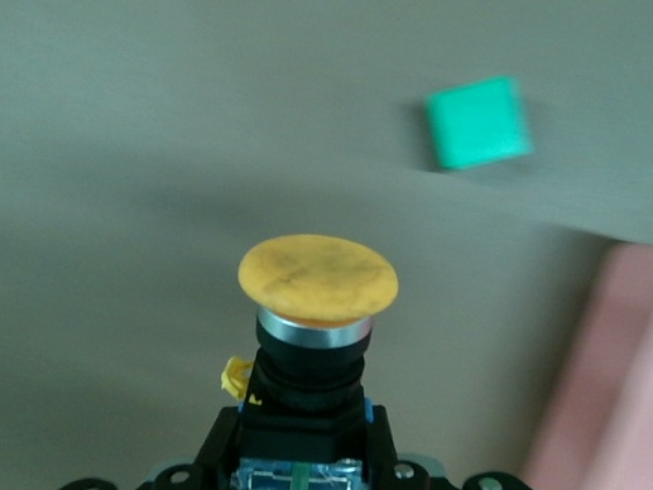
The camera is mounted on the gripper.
what depth is the button located at (313, 337) at The distance between the lens and the button located at (313, 337) is 120 millimetres.
What is the distance between the camera and the green cube located at (478, 124)? The depth at the green cube located at (478, 124) is 294 millimetres.
How far into the scene is the surface at (416, 361), counting from the camera? The photo places the surface at (416, 361) at a depth of 370 millimetres.
If you stretched a string from the green cube located at (478, 124) straight to the button located at (313, 337), how long would it be? Taking depth into account, the green cube located at (478, 124) and the button located at (313, 337) are 220 millimetres apart.
Estimate the camera's range to the surface at (345, 28). From where the picture was taken, the surface at (345, 28) is about 348 millimetres away.
How much distance separates the camera from the surface at (561, 239)? From the viewpoint of this photo, the surface at (561, 239) is 347 millimetres away.
